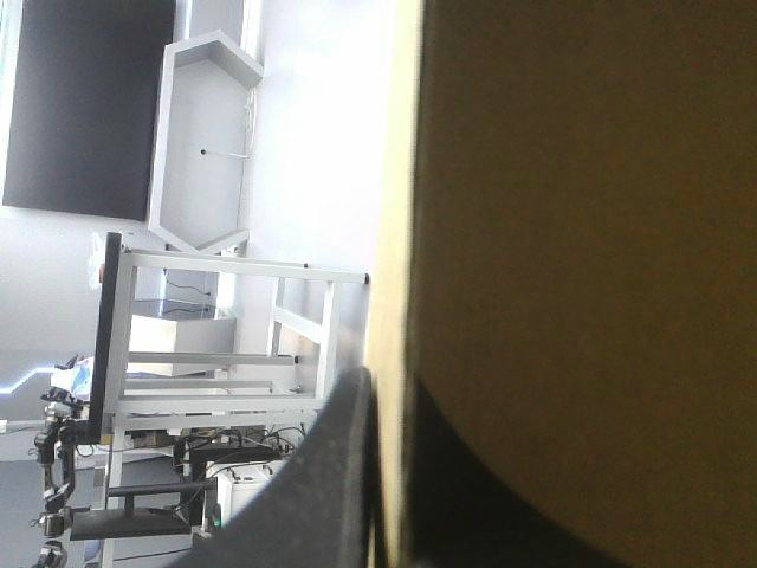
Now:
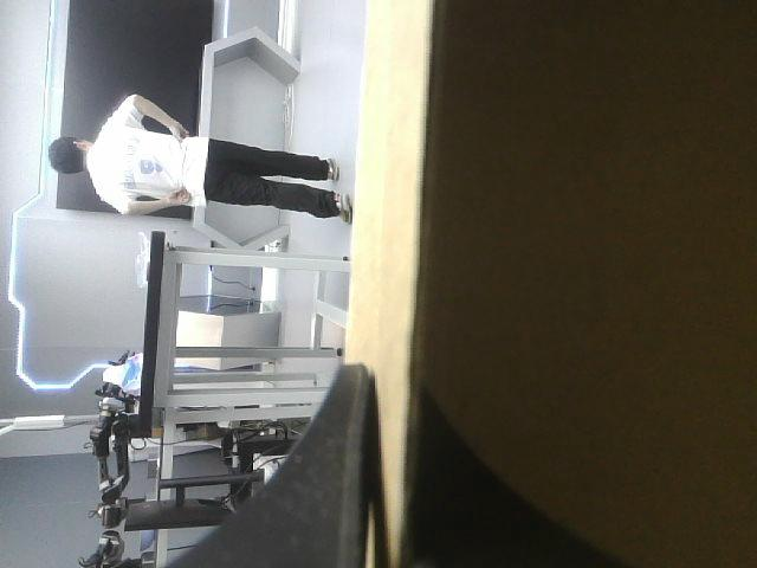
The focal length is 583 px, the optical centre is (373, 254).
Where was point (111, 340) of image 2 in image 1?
[58, 343]
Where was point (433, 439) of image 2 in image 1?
on the gripper
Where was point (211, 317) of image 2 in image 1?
[163, 322]
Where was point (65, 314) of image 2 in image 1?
[9, 316]
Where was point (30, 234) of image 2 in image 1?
out of view
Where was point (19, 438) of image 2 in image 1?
out of view
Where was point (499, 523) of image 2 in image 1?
on the gripper
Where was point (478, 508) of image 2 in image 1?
on the gripper
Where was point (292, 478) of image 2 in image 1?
on the gripper
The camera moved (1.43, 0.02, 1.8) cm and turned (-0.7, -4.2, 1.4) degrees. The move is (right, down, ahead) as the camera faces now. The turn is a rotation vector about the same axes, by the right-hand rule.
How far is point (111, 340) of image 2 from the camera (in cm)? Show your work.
Match in image 1: (58, 343)
Lens distortion: small
Without the rotation = (58, 343) rotated by (0.7, 4.2, -1.4) degrees = (114, 340)
Disparity in x = 114 − 111 = 3 px, too small to triangulate
Depth ≈ 375.7 cm
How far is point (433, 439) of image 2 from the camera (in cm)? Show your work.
Match in image 1: it moves with the camera, so can't triangulate
Depth ≈ 8.6 cm
